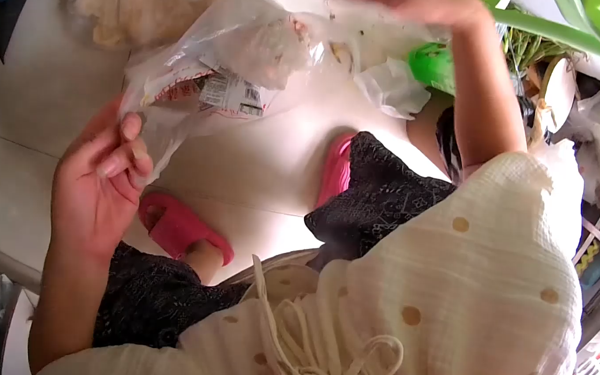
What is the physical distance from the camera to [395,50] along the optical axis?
0.483 meters

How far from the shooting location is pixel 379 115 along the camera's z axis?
0.562m

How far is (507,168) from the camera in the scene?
19.6 cm

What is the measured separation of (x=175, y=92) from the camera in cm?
38.6

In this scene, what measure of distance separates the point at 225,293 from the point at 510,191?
0.371m

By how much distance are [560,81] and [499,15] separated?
0.976ft

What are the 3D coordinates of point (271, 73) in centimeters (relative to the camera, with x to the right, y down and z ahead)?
(-3.8, -13.9, 31.1)

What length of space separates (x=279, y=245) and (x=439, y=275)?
0.493 metres

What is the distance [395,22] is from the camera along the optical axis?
0.450 meters

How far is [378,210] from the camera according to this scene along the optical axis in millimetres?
258

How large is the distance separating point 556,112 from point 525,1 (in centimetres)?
27.7

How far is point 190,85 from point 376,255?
0.383 meters

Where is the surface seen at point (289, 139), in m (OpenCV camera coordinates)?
(-0.023, -0.099, 0.548)

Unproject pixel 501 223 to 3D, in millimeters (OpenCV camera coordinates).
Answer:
(153, 31, 165)

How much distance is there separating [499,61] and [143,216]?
2.083 feet

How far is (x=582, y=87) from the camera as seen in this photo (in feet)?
1.387

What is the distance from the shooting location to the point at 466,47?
0.182 m

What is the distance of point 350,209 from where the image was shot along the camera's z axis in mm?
280
